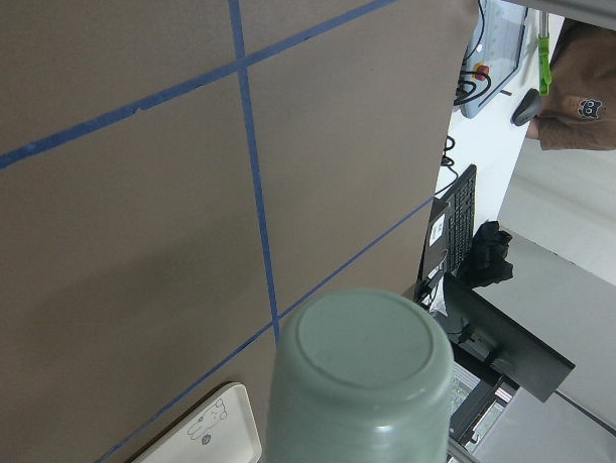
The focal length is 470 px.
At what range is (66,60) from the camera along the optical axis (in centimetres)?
31.2

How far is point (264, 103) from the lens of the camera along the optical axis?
0.459 meters

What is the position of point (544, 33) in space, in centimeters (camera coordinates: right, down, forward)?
(55.3, -46.2, 108.8)

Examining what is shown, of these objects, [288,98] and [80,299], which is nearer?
[80,299]

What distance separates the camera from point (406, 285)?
1.014 meters

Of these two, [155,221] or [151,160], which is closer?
[151,160]

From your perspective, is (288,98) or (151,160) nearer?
(151,160)

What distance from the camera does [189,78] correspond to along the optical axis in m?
0.385

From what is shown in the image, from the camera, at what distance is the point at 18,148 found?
1.048ft

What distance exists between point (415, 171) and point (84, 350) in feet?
1.801

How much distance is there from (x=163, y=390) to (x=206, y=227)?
232mm

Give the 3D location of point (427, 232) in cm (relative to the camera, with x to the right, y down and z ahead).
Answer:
(26.8, 0.2, 104.4)

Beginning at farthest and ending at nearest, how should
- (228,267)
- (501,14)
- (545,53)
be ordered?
(545,53) → (501,14) → (228,267)

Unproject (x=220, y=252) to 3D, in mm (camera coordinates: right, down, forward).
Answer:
(-98, 24, 522)

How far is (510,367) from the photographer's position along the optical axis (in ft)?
3.861

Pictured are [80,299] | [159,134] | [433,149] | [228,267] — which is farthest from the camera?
[433,149]

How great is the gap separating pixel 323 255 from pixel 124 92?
0.399m

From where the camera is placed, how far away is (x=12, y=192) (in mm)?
331

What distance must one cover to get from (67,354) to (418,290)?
96.3 centimetres

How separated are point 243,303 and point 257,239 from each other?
0.098m

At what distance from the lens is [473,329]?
119.2cm

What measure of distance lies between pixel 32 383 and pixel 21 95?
0.268m

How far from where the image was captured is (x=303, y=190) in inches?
22.67
